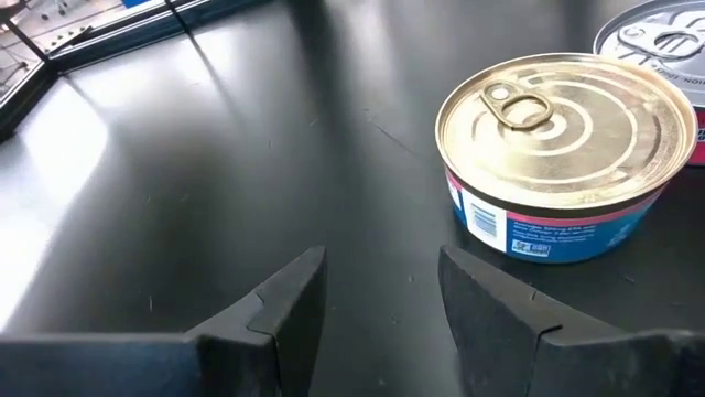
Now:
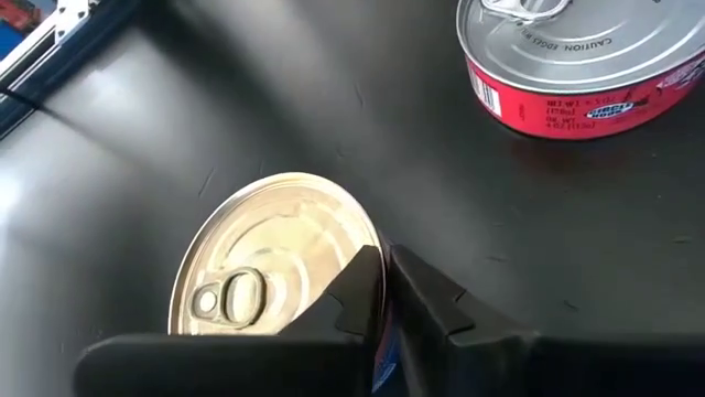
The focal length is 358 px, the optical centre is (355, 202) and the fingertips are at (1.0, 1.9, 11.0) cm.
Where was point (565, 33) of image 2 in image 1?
[687, 70]
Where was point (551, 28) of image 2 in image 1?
[675, 64]
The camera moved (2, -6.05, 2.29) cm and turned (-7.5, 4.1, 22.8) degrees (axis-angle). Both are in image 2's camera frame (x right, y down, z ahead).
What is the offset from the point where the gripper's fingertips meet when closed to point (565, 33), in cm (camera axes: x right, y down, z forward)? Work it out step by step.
Same point in image 1: (687, 70)
Lens distortion: small
Without the rotation = (687, 70) rotated by (7.5, -4.1, -22.8) degrees = (581, -95)
Parallax in y = -95 - 33 = -128 px
Pixels from centre = -95 - 202 = -297 px
Depth = (focal length * move down - pixels from centre * move ahead) / parallax = (358 * (-6.05) - (-297) * 2.29) / (-128) = (-2165.9 - (-680.13)) / (-128) = -1485.77 / (-128) = 11.6 cm
Right of the camera = (x - centre x) * depth / focal length = (565 - 355) * 11.6 / 358 = 6.8 cm
Down from the camera = (y - centre y) * depth / focal length = (33 - 202) * 11.6 / 358 = -5.5 cm
From the fingertips = (right, down, depth) - fingertips = (6.8, -5.5, 11.6) - (1.0, 1.9, 11.0) = (5.8, -7.4, 0.6) cm
Would closing now pinch that exact spot? no
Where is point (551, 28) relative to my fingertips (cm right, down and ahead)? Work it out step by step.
Same point in image 1: (675, 64)
Lens distortion: small
Without the rotation = (675, 64) rotated by (7.5, -4.1, -22.8) degrees = (568, -97)
Parallax in y = -97 - 28 = -125 px
Pixels from centre = -97 - 202 = -299 px
Depth = (focal length * move down - pixels from centre * move ahead) / parallax = (358 * (-6.05) - (-299) * 2.29) / (-125) = (-2165.9 - (-684.71)) / (-125) = -1481.19 / (-125) = 11.8 cm
Right of the camera ≈ 6.6 cm
Down from the camera ≈ -5.8 cm
From the fingertips = (right, down, depth) - fingertips = (6.6, -5.8, 11.8) - (1.0, 1.9, 11.0) = (5.6, -7.7, 0.8) cm
Would closing now pinch that exact spot? no
